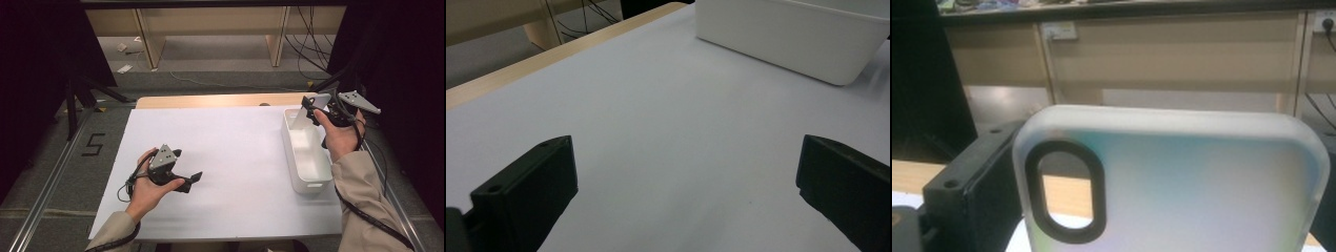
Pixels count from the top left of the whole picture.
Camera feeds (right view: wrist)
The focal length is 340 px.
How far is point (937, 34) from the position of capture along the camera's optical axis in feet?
4.328

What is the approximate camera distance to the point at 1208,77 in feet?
5.079

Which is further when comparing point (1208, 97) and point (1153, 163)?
point (1208, 97)

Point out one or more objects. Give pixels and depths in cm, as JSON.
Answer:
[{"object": "frosted phone case", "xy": [1171, 210], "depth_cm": 7.8}]

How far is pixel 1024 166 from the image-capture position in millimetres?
78

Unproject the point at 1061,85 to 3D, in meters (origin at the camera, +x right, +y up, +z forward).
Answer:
(-0.274, 0.216, 1.802)

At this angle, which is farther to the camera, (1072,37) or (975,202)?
(1072,37)

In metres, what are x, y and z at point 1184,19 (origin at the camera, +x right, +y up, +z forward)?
(0.308, 0.459, 1.442)

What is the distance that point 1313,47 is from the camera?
51.62 inches

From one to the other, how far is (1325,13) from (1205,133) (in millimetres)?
1448

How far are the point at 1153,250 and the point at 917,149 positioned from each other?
1655 mm

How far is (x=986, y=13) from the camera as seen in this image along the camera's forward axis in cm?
154.2

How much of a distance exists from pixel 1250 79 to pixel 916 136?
1474 mm

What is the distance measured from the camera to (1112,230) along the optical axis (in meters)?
0.083

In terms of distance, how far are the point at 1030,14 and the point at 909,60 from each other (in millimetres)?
513

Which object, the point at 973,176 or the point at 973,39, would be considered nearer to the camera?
the point at 973,176

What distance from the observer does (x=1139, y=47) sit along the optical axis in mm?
1572

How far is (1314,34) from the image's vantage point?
50.65 inches
